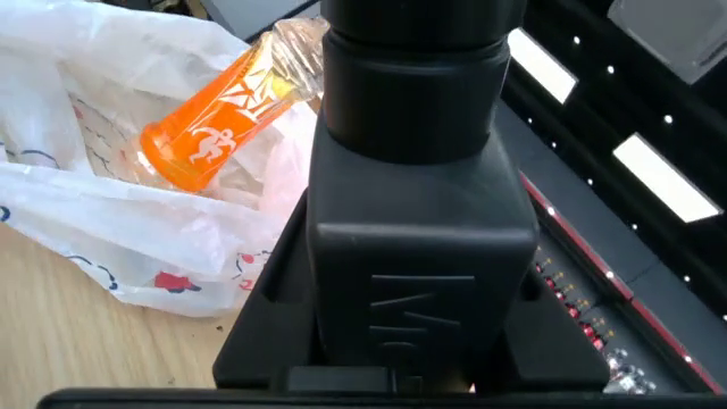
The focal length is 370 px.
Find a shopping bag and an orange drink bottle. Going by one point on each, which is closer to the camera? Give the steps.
Shopping bag: at (114, 250), depth ≈ 19.0 cm
Orange drink bottle: at (216, 119), depth ≈ 28.5 cm
Depths: 19.0 < 28.5
Closer to the camera: shopping bag
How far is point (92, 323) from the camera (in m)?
0.182
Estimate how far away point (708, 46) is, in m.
2.566
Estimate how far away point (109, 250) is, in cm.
18.8
